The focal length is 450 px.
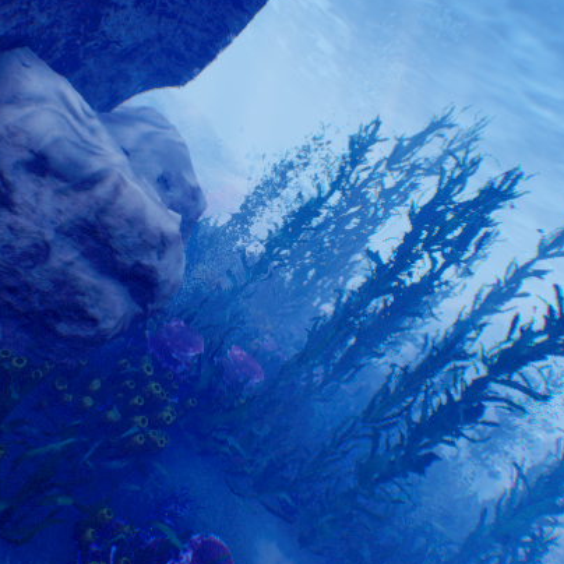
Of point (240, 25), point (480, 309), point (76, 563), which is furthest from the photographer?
point (480, 309)

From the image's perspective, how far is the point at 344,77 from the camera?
35832mm

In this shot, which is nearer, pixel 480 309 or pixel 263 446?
pixel 263 446

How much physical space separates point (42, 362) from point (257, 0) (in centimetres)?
600

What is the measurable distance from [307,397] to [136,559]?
467 centimetres

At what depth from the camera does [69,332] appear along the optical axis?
4966 mm

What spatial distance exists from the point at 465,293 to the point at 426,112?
16.2m

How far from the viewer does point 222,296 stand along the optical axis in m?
9.82

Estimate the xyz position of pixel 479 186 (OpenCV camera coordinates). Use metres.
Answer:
(14.60, -7.45, 35.37)

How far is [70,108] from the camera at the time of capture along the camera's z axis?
15.9 ft

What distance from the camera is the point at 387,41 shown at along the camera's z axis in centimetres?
2340

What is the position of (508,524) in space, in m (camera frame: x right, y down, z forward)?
(3.78, 4.07, 8.88)

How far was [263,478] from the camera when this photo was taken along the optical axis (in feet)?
25.3

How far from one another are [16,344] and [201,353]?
3545 millimetres

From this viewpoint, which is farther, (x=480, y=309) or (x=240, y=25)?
(x=480, y=309)

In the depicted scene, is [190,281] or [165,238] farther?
[190,281]

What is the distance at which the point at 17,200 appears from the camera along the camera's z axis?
4.22m

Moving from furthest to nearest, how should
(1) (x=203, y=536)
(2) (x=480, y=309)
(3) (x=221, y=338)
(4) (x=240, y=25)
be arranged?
(2) (x=480, y=309) > (3) (x=221, y=338) > (4) (x=240, y=25) > (1) (x=203, y=536)

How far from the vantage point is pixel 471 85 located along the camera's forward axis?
21308 millimetres

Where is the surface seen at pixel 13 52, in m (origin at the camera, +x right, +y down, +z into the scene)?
(-2.96, -2.52, 4.30)

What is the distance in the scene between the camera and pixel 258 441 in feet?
26.6

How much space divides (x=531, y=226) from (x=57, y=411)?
119 feet

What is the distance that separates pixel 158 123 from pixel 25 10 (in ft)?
13.8
